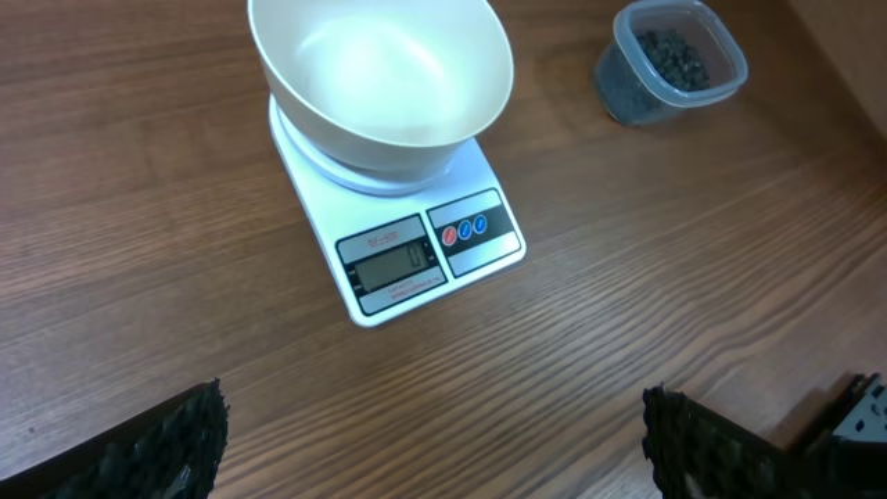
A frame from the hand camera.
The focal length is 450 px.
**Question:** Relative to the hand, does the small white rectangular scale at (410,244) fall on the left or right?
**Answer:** left

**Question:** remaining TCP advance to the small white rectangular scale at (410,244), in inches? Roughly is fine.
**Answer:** 9

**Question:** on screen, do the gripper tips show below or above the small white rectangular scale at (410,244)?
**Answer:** below

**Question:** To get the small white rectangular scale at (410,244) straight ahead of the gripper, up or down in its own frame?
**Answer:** down

